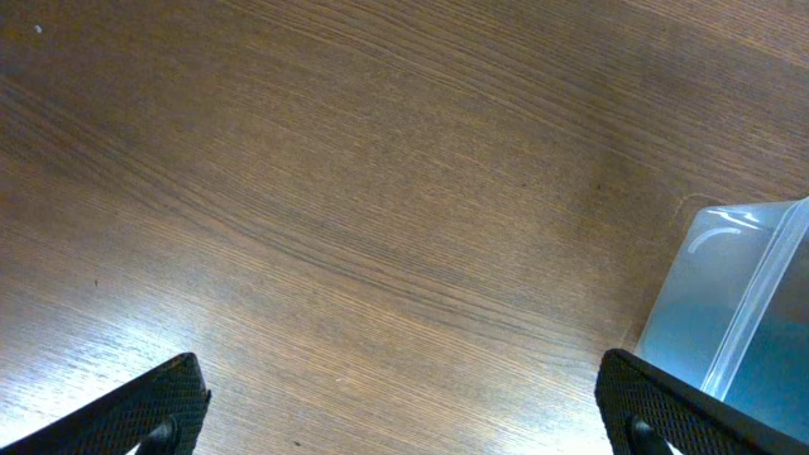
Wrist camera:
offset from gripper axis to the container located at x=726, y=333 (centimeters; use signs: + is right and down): [16.8, 6.9]
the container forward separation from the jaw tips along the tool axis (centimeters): 9.5
